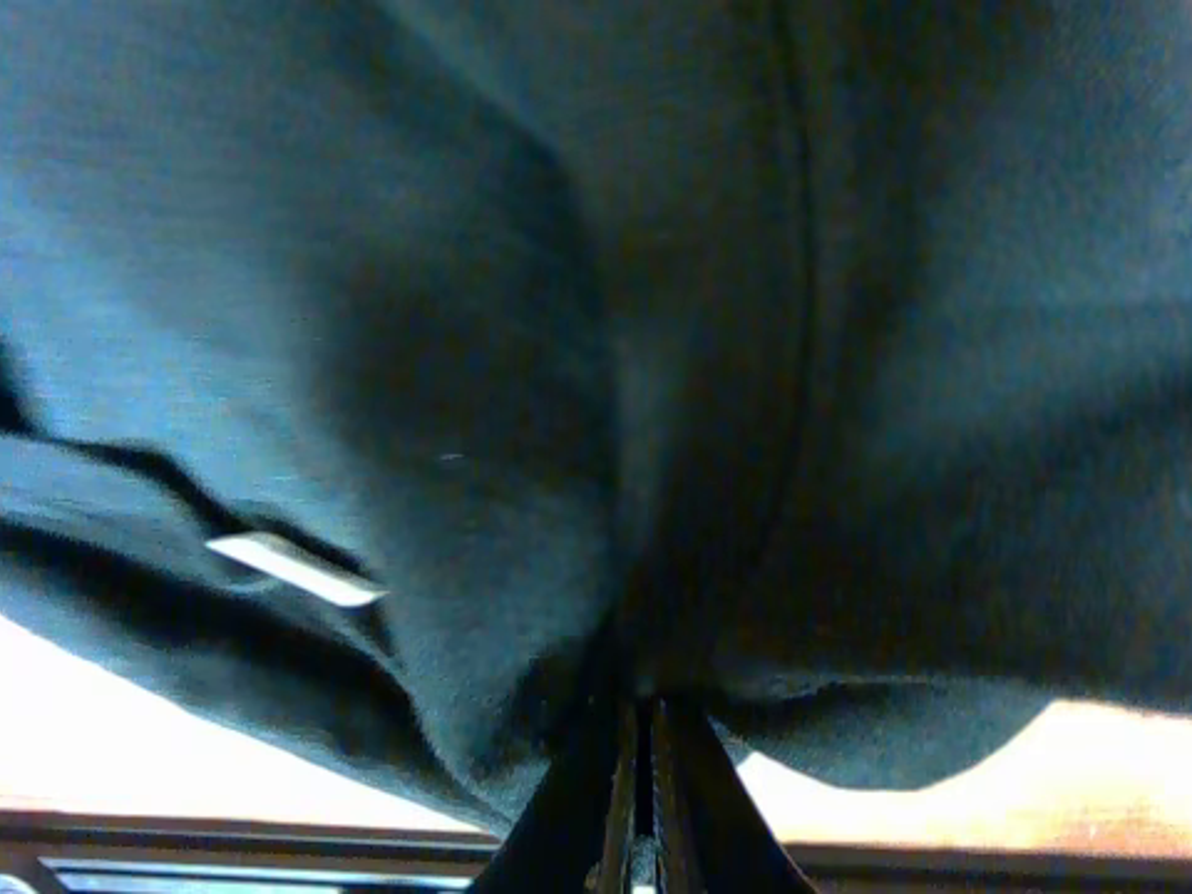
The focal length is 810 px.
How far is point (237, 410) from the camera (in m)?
0.163
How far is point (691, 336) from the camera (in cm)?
15.2
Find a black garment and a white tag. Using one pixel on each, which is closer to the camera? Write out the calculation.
Black garment: pixel (783, 338), depth ≈ 15.1 cm
White tag: pixel (259, 550), depth ≈ 18.2 cm
Compare the depths: 15.1 < 18.2
Closer: black garment
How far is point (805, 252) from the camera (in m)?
0.144
